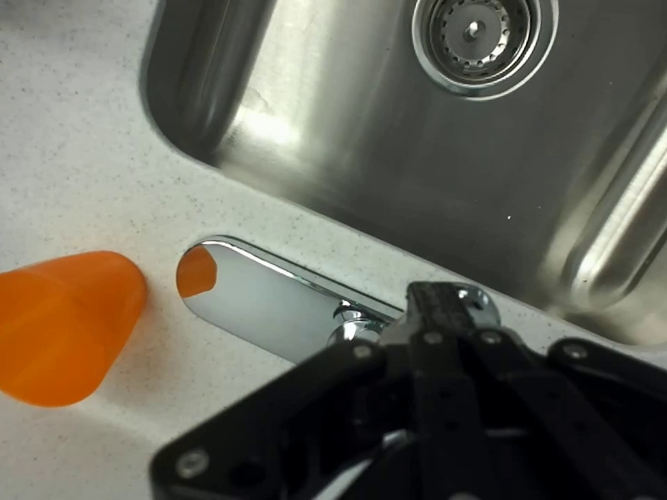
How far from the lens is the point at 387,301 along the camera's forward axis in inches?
12.95

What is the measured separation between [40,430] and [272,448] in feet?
1.053

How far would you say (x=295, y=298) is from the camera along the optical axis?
32.5 centimetres

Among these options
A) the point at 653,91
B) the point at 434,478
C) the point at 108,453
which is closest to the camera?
the point at 434,478

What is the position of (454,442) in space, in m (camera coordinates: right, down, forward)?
(0.020, 0.032, 0.084)

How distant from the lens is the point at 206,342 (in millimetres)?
348

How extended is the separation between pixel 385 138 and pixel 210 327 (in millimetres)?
223

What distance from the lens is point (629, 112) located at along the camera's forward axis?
0.420 meters

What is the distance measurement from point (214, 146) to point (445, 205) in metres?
0.207

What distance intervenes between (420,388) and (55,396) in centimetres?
25.2

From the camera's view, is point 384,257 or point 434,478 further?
point 384,257

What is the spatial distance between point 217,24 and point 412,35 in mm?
158

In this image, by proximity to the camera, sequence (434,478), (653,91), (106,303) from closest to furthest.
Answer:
(434,478) → (106,303) → (653,91)

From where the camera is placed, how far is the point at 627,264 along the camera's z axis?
0.428 m

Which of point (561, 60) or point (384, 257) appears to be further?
point (561, 60)

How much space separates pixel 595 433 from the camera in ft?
0.283

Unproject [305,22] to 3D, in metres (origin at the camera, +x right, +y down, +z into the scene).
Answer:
(-0.023, -0.188, 0.422)

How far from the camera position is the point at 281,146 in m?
0.449

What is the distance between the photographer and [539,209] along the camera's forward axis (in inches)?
17.74

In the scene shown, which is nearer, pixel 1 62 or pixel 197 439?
pixel 197 439

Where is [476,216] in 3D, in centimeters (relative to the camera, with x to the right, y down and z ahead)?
(12.9, -3.0, 45.8)

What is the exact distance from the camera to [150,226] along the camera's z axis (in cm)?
32.6

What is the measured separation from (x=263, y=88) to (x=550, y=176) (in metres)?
0.259
